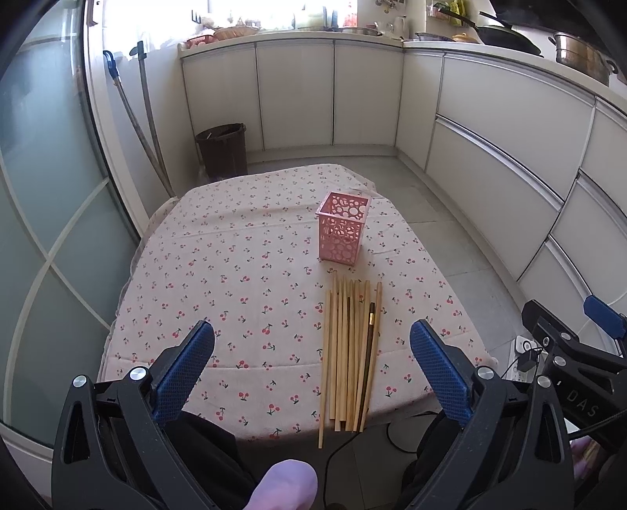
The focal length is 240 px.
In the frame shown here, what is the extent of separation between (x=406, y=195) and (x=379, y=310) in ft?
2.980

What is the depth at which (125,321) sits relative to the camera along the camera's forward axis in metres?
0.332

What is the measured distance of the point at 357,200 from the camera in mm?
410

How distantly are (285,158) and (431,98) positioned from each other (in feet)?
2.929

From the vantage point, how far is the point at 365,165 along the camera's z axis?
52.41 inches

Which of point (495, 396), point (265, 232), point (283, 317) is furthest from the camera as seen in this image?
point (265, 232)

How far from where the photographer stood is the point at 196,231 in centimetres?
50.7

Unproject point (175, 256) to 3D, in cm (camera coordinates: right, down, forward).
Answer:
(-29.0, 0.0, 45.2)

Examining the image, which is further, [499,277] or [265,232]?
[499,277]

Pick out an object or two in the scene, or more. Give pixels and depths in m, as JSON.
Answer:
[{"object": "cherry-print cloth-covered table", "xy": [234, 274], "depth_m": 0.416}, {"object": "pink perforated plastic square holder", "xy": [342, 230], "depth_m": 0.378}]

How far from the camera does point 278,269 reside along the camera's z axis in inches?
16.72

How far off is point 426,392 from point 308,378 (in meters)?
0.163

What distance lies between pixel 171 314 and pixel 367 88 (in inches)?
54.08

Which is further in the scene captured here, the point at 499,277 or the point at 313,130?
the point at 313,130

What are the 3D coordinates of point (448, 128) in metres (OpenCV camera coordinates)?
(0.582, -0.547, 0.815)

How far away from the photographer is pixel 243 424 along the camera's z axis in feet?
0.788

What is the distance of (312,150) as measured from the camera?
1347 millimetres

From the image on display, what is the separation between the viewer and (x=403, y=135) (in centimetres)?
122.3
